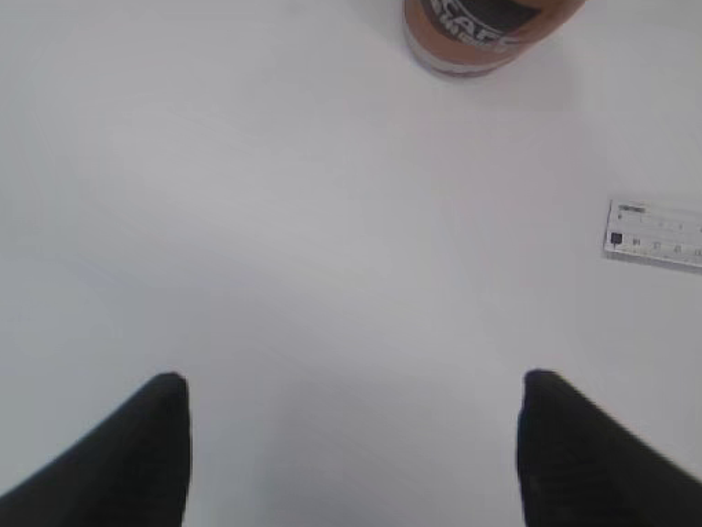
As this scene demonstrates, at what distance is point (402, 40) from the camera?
1.002 ft

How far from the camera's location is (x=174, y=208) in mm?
292

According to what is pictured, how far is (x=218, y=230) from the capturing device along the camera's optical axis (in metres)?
0.295

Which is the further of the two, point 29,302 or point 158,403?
point 29,302

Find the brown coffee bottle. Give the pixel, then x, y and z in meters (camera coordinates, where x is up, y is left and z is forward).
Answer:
[494, 6], at (0.087, -0.048, 0.227)

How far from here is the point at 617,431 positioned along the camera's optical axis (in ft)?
0.319

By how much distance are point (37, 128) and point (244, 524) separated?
0.191 m

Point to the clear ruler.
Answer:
[695, 241]

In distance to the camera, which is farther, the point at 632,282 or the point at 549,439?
the point at 632,282

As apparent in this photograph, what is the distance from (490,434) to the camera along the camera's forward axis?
318 millimetres

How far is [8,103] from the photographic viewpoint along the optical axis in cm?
28.0

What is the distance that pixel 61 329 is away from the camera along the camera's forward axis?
286 mm

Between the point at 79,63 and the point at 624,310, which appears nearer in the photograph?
the point at 79,63

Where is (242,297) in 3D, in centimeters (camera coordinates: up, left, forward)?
(-1.5, 4.8, 29.8)

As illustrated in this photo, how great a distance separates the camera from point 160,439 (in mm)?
102

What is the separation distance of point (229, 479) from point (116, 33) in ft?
0.649

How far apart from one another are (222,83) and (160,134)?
0.035m

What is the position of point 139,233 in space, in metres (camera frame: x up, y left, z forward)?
(0.013, 0.091, 0.290)

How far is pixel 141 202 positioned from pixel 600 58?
0.222 meters
